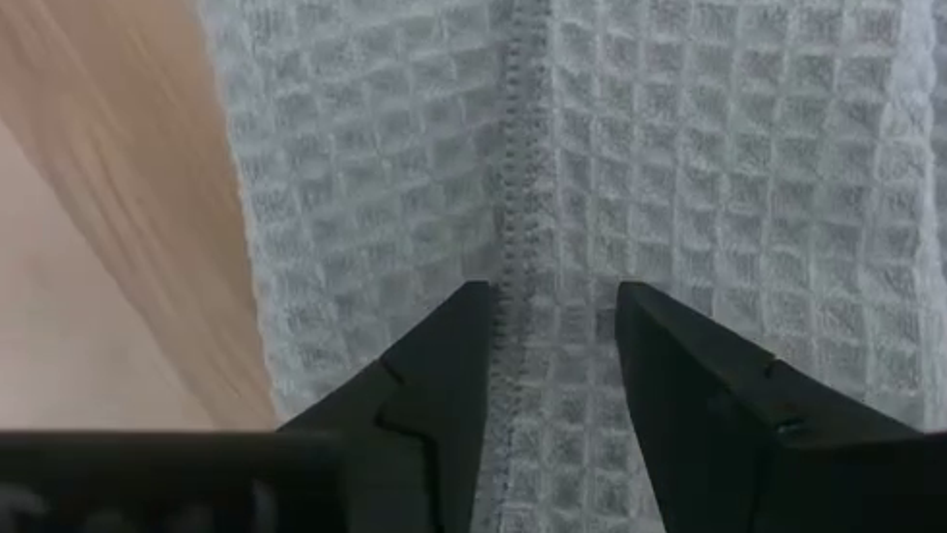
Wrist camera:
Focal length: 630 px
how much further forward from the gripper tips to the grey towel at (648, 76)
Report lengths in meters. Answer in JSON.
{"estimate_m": 0.010}
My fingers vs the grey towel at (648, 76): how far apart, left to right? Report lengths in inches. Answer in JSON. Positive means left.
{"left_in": -0.6}
